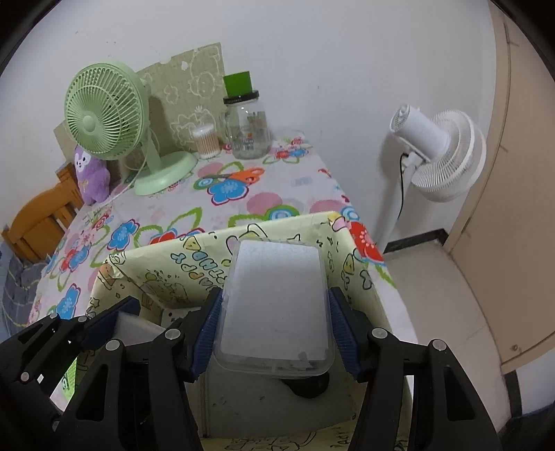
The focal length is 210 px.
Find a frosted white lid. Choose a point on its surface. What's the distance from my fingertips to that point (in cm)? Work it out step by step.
Where the fingertips would meet: at (277, 296), depth ≈ 12.9 cm
Frosted white lid: at (274, 301), depth ≈ 10.5 cm
Ahead = object depth - fingertip depth = 10.5 - 12.9 = -2.4 cm
Right of the fingertips ≈ -0.2 cm
Down from the fingertips ≈ -0.4 cm
Straight-line distance = √(ahead² + right² + down²) = √((-2.4)² + (-0.2)² + (-0.4)²) = 2.4 cm
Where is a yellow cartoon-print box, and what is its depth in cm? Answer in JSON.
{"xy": [180, 263], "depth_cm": 14.8}
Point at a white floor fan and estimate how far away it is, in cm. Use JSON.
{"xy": [436, 152], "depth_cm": 40.0}
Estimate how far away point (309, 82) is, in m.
0.436
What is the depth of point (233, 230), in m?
0.141
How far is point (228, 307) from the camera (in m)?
0.102
